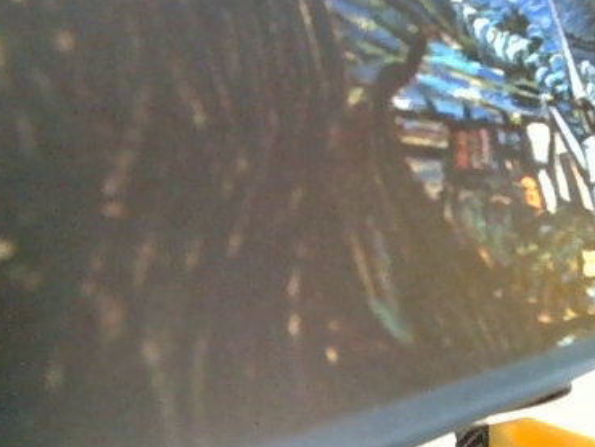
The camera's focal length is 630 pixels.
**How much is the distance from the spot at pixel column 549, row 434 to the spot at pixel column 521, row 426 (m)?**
Looks like 0.003m.

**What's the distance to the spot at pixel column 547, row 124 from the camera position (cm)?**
About 5.4cm.

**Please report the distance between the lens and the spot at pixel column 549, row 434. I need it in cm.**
Somewhere near 7.7cm.

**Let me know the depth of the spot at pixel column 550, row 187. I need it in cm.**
Roughly 5.2cm from the viewpoint.

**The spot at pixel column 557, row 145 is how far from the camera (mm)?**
The spot at pixel column 557, row 145 sits about 54mm away.

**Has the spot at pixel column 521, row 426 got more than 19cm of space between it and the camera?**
No

